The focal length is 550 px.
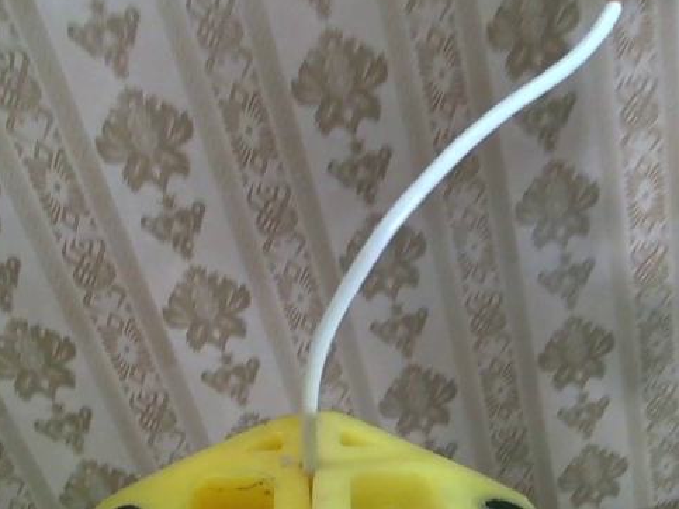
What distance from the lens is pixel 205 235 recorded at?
398mm

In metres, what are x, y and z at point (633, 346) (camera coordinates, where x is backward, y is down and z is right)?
(-0.487, 0.079, 0.251)

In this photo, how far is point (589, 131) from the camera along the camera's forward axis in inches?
16.45

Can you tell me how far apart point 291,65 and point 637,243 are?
12.19 inches

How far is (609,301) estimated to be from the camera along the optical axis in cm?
46.8

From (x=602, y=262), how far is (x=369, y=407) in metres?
0.224

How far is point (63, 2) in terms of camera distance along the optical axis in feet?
1.096

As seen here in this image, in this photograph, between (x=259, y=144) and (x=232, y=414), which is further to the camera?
(x=232, y=414)

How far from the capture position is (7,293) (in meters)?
0.388

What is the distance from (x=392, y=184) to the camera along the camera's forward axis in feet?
1.338

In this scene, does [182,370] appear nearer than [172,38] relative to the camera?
No

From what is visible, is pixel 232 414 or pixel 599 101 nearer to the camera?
pixel 599 101

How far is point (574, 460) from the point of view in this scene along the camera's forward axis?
51.8cm

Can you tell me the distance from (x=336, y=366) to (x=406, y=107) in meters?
0.211

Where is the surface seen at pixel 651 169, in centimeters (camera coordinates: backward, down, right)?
(-43.5, -6.6, 24.0)

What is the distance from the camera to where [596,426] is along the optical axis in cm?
50.9

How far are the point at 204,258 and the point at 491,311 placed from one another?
0.233 metres

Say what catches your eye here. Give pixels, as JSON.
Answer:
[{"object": "thin white wire", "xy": [394, 217]}]
